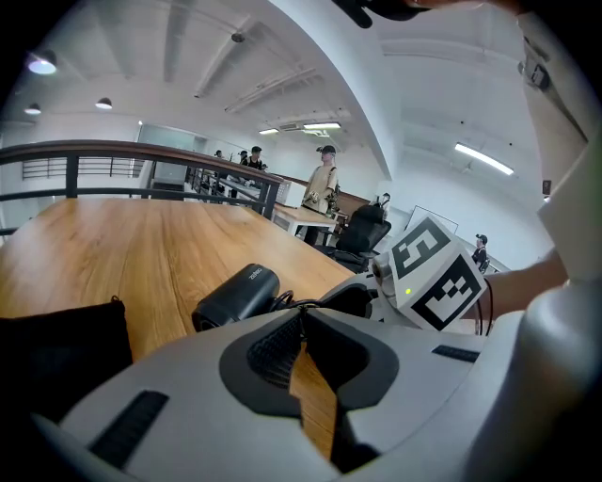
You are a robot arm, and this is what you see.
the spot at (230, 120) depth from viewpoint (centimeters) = 408.8
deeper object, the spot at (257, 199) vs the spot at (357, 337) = spot at (257, 199)
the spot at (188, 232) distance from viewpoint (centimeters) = 34.0
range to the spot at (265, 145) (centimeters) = 540.9
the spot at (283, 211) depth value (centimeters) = 120.4
